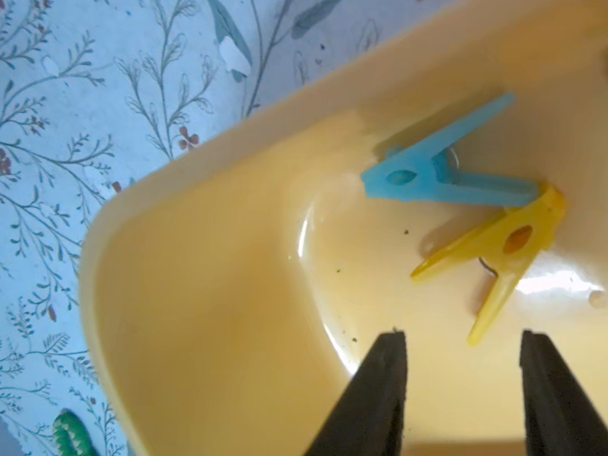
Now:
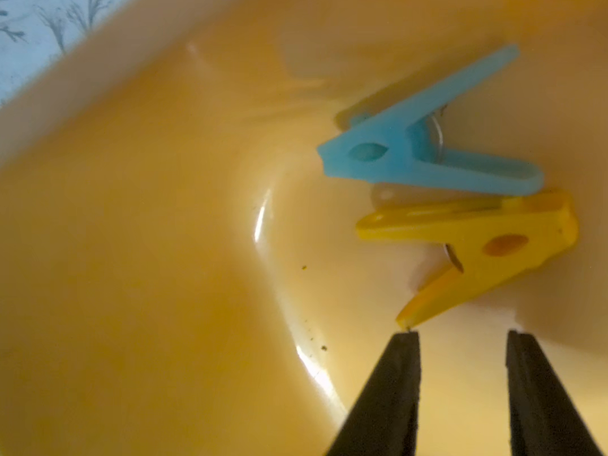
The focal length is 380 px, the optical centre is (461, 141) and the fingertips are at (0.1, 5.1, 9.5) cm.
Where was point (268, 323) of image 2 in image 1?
[305, 318]
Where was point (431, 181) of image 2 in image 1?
[452, 198]
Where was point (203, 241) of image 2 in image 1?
[259, 250]
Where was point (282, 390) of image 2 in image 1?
[321, 375]
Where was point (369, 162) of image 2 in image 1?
[402, 185]
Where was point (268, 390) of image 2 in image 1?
[310, 374]
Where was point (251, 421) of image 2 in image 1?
[297, 399]
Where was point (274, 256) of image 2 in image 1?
[313, 261]
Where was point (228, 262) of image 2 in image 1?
[276, 265]
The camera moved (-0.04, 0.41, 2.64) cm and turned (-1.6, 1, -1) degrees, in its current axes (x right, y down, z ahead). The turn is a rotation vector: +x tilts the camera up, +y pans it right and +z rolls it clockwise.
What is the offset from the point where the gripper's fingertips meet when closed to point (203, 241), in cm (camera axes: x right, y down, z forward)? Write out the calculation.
In image 1: (259, 250)
Lens distortion: small
Corrected for the turn = (259, 250) rotated by (1.6, -1, 1) degrees = (250, 236)
Shift in x = 250 - 203 = 47 px
Pixels from centre = 250 - 461 = -211 px
Depth = (focal length * move right - pixels from centre * move ahead) / shift = (380 * (-0.04) - (-211) * 2.64) / 47 = (-15.2 - (-557.04)) / 47 = 541.84 / 47 = 11.5 cm
Right of the camera ≈ -7.8 cm
Down from the camera ≈ 2.8 cm
Offset = (right, down, depth) - fingertips = (-7.8, 2.8, 11.5) - (0.1, 5.1, 9.5) = (-7.9, -2.3, 2.0) cm
If I closed now, would that point be between the fingertips? no
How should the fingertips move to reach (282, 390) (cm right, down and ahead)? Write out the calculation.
In image 1: (321, 375)
Lens distortion: small
Corrected for the turn = (321, 375) rotated by (1.6, -1, 1) degrees = (312, 360)
Shift in x = 312 - 282 = 30 px
Pixels from centre = 312 - 461 = -149 px
Depth = (focal length * move right - pixels from centre * move ahead) / shift = (380 * (-0.04) - (-149) * 2.64) / 30 = (-15.2 - (-393.36)) / 30 = 378.16 / 30 = 12.6 cm
Right of the camera ≈ -5.9 cm
Down from the camera ≈ 7.7 cm
Offset = (right, down, depth) - fingertips = (-5.9, 7.7, 12.6) - (0.1, 5.1, 9.5) = (-6.0, 2.6, 3.1) cm
If I closed now, would that point be between the fingertips? no
